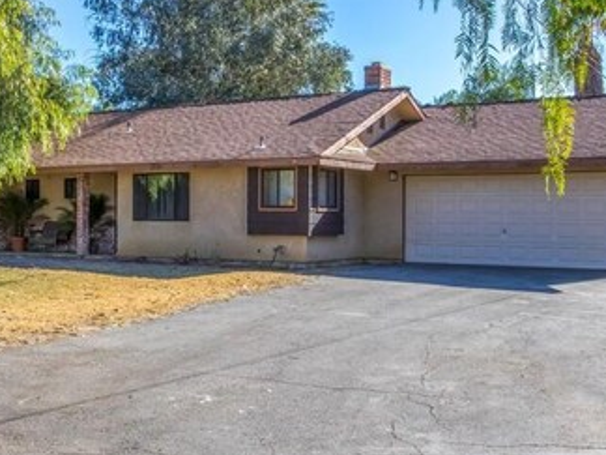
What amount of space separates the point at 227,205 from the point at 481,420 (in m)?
14.7

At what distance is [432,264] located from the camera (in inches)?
817

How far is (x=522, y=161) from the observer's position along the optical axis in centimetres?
1905

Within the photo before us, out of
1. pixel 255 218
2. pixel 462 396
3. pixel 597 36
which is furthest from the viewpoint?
pixel 255 218

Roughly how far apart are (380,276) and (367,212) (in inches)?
185

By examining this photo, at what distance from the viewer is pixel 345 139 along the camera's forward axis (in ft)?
65.3

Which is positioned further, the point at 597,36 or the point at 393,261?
the point at 393,261

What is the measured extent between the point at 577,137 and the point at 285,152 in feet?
21.8

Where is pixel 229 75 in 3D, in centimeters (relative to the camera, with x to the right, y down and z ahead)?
(-289, -591, 3362)

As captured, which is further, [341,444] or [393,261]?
[393,261]

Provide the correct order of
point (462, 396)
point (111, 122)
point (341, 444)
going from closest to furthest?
point (341, 444), point (462, 396), point (111, 122)

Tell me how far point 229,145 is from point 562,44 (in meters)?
16.7

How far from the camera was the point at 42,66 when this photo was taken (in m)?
20.3

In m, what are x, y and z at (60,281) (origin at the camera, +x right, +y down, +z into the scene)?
(-4.59, 1.03, 16.22)

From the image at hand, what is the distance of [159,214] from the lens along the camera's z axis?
21.7 meters

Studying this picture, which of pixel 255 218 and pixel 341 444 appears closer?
pixel 341 444

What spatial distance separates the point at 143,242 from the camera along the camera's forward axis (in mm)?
21927

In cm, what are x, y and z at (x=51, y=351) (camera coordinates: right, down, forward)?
(-271, 133, 924)

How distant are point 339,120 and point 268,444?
1611 centimetres

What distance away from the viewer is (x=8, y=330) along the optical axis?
1053cm

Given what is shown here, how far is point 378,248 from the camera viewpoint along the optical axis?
22.0 meters

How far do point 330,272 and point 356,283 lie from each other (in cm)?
220

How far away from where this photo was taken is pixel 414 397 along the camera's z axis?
722cm
